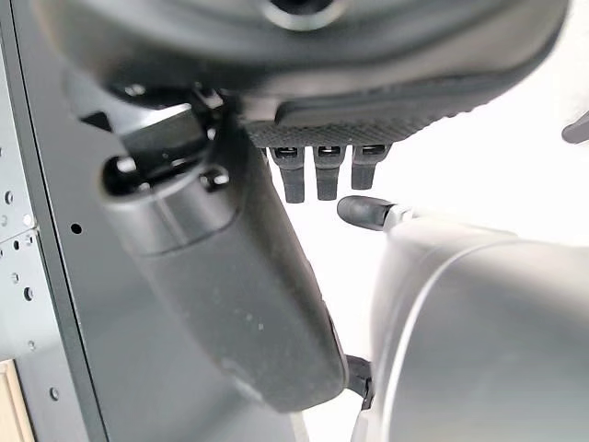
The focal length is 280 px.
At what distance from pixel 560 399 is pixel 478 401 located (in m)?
0.025

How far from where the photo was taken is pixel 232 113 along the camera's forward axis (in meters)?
0.062

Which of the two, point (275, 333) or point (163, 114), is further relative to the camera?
point (275, 333)

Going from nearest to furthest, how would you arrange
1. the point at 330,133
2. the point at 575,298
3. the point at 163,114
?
1. the point at 163,114
2. the point at 330,133
3. the point at 575,298

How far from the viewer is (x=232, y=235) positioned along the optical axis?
0.212ft

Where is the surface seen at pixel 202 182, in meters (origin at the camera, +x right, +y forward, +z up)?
(-0.019, 0.059, 0.010)

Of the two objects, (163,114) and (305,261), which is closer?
(163,114)

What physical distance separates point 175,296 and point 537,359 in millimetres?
125

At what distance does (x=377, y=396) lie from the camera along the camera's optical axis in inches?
4.89

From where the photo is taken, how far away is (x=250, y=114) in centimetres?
6.5

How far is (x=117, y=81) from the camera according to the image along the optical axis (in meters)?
0.051

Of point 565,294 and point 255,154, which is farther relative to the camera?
point 565,294

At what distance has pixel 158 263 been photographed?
64 mm

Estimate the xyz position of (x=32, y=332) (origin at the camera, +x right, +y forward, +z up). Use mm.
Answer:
(-249, 263, -99)

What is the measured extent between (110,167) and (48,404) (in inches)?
12.84

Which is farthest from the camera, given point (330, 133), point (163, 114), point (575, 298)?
point (575, 298)

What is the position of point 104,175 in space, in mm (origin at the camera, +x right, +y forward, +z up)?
(-41, 60, 12)

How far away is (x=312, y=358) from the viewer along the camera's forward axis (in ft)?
0.325

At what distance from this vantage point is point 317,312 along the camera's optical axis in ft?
0.302

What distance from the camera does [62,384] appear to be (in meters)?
0.269

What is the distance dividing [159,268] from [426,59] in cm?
7.0

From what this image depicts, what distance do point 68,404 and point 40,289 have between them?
116 millimetres

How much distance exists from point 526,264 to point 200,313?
6.25 inches
